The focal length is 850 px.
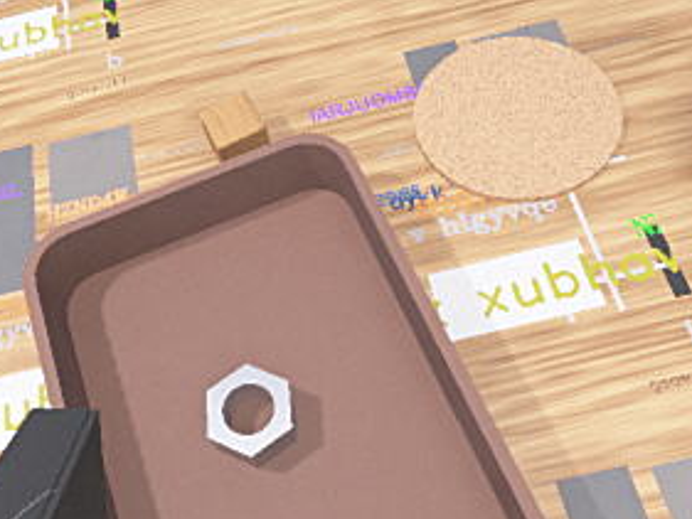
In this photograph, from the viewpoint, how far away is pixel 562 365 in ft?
1.135

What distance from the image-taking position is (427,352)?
1.122 ft

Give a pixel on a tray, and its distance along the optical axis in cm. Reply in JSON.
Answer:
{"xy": [341, 517], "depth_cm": 32.2}

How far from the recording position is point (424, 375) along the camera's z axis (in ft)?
1.134

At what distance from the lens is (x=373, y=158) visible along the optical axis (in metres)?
0.402

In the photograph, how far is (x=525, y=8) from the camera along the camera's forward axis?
438 millimetres

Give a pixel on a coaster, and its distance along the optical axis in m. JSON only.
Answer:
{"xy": [518, 119], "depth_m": 0.400}

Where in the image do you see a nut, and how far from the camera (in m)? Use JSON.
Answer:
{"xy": [235, 399], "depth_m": 0.339}

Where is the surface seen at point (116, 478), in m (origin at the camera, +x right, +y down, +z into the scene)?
(-0.091, 0.087, 0.336)

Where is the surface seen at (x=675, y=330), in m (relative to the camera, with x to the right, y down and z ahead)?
(0.131, 0.028, 0.349)

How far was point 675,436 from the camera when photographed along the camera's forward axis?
329mm

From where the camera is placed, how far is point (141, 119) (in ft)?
1.400

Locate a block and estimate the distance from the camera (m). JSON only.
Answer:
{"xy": [235, 126], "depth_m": 0.388}

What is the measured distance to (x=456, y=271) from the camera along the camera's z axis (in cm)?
37.0
